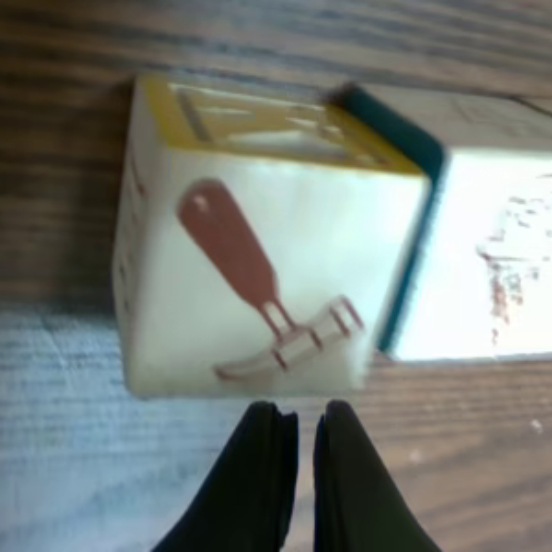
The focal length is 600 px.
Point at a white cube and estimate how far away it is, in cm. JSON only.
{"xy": [536, 184], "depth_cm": 7.1}
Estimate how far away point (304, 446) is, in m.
0.077
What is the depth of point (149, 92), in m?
0.074
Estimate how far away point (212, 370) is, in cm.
6.7
